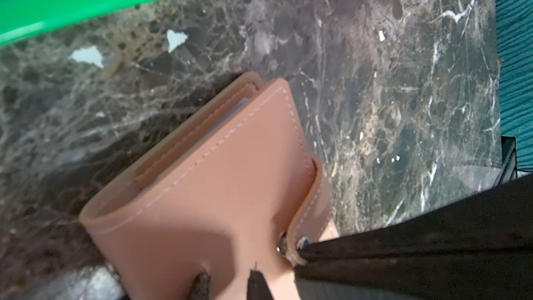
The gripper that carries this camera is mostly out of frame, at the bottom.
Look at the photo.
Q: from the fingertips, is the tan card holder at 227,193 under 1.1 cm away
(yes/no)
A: No.
